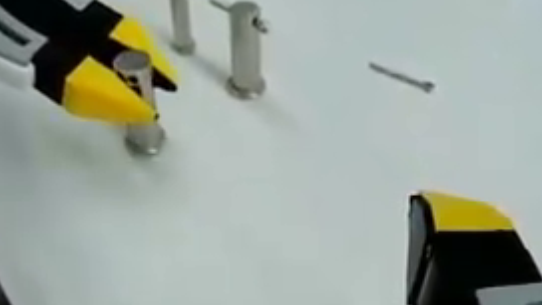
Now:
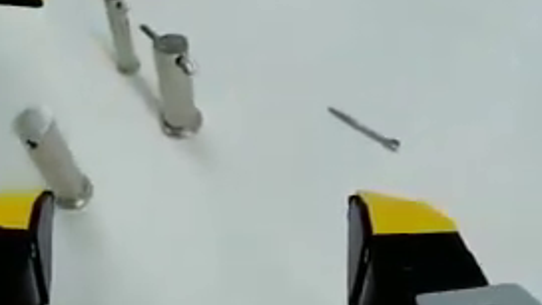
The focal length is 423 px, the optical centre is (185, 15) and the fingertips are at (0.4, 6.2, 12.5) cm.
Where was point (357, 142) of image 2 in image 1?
[397, 90]
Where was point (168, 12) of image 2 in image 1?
out of view
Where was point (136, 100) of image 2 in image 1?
[198, 71]
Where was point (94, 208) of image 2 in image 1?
[167, 157]
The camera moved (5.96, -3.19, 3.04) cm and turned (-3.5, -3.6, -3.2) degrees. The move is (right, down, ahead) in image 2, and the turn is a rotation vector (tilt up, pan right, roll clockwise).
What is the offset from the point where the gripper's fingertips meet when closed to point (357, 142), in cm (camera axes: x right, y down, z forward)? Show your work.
Same point in image 1: (397, 90)
Lens distortion: too large to triangulate
Depth by eye ≈ 22.9 cm
Right of the camera ≈ 10.2 cm
Down from the camera ≈ 7.6 cm
From the fingertips = (right, down, depth) - fingertips = (10.2, 7.6, 22.9) - (0.4, 6.2, 12.5) = (9.8, 1.4, 10.4) cm
Would the fingertips close on that exact spot? no
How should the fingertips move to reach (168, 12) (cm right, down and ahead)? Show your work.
Same point in image 1: out of view, so can't triangulate
Depth by eye ≈ 35.7 cm
Right of the camera = (x - centre x) × depth / focal length = (168 - 185) × 35.7 / 423 = -1.4 cm
Down from the camera = (y - centre y) × depth / focal length = (12 - 15) × 35.7 / 423 = -0.3 cm
From the fingertips = (right, down, depth) - fingertips = (-1.4, -0.3, 35.7) - (0.4, 6.2, 12.5) = (-1.8, -6.5, 23.2) cm
Would the fingertips close on that exact spot? no
